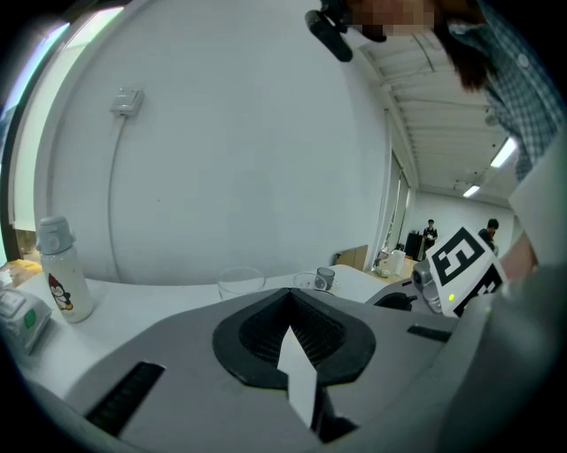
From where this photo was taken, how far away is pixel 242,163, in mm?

Around 406 mm.

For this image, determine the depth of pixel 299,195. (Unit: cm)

57.2 cm.

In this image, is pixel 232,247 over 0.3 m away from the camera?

Yep

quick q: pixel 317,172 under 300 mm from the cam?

Nope

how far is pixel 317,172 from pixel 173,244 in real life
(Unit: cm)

I get 64.7 cm.

